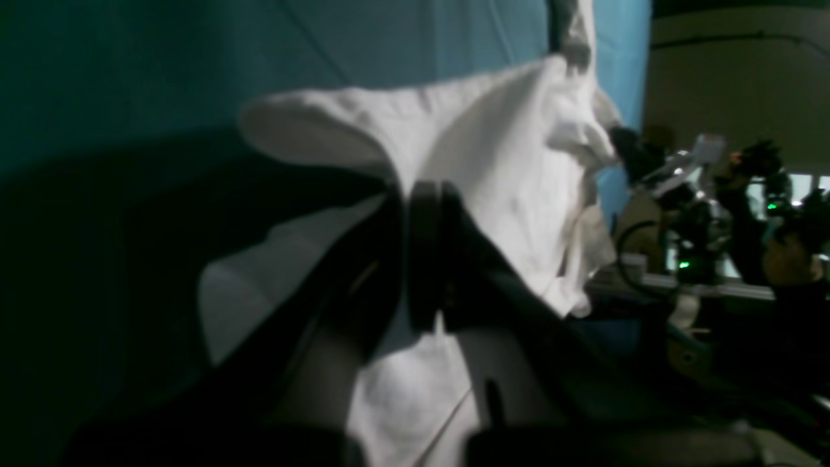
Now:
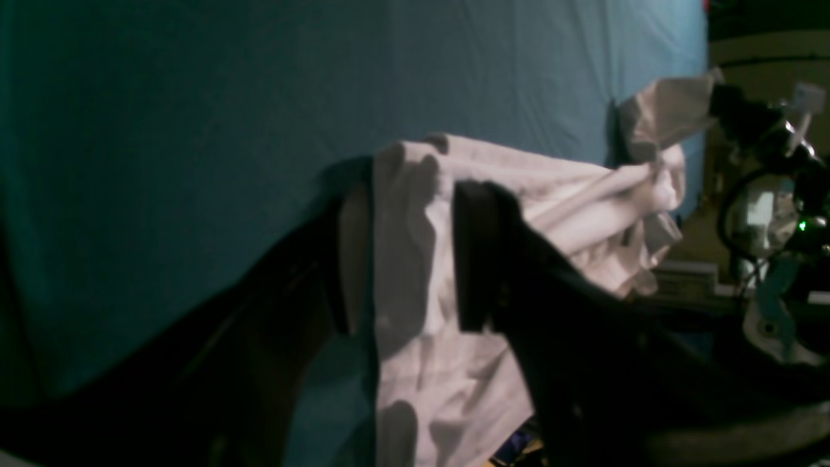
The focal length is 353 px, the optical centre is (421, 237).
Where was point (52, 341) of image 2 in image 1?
out of view
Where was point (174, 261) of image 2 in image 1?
out of view
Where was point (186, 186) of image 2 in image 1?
out of view
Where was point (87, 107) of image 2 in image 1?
out of view
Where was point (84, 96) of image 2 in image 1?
out of view
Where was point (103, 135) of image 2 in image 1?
out of view
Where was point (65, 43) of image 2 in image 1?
out of view
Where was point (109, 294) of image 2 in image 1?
out of view
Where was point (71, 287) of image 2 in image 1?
out of view
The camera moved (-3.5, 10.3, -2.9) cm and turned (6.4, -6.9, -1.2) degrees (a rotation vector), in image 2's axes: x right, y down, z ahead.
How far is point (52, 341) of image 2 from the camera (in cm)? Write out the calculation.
In image 1: out of view, so can't triangulate
Estimated depth: about 10.0 cm
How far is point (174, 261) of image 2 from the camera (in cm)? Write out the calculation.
In image 1: out of view, so can't triangulate
Estimated depth: about 12.1 cm
